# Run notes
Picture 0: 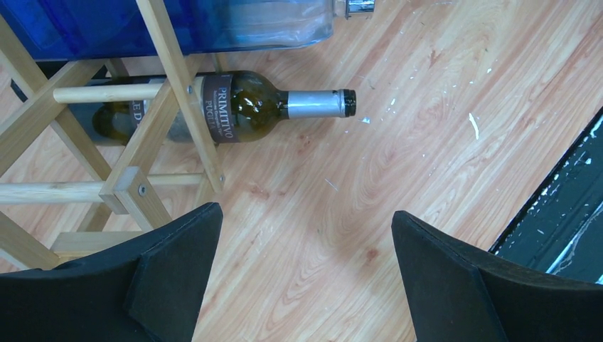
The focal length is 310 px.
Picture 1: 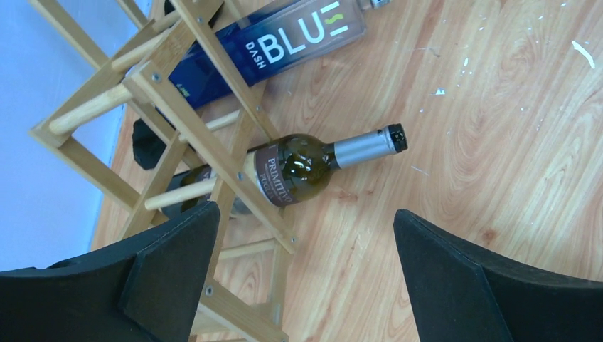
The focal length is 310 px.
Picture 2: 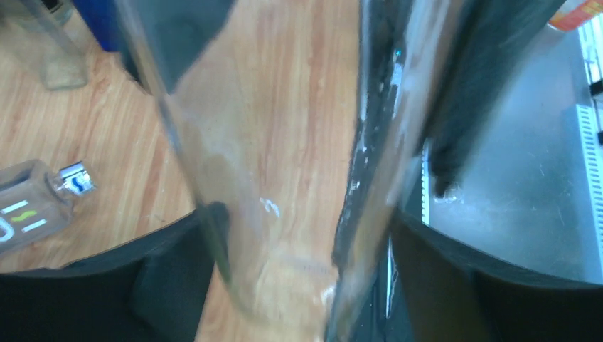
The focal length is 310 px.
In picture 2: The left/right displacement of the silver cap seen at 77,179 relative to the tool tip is 9 inches left.
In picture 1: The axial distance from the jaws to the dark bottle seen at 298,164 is 5 inches.
